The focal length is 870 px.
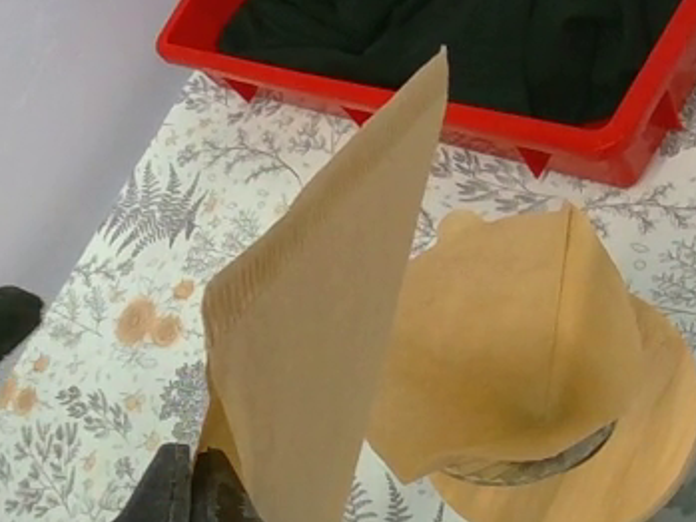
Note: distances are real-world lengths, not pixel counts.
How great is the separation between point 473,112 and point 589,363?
25.5cm

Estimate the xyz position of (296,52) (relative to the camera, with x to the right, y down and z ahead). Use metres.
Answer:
(-0.044, -0.162, 0.703)

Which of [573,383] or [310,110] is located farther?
[310,110]

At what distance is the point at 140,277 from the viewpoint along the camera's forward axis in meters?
0.763

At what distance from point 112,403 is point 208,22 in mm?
346

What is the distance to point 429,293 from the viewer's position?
35.3cm

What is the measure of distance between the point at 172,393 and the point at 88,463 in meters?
0.099

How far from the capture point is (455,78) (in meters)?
0.609

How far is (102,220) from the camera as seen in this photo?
881 mm

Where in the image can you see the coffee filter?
(334,317)

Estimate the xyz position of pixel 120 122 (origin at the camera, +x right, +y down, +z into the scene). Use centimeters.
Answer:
(-23.2, -14.1, 86.8)

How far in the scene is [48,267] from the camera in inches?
33.64

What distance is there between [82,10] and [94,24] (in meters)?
0.018

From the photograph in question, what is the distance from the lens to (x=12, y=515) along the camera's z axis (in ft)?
2.327

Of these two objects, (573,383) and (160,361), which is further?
(160,361)

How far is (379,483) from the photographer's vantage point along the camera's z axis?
56.2 cm

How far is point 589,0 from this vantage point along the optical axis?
0.568 metres

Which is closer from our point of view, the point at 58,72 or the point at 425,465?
the point at 425,465
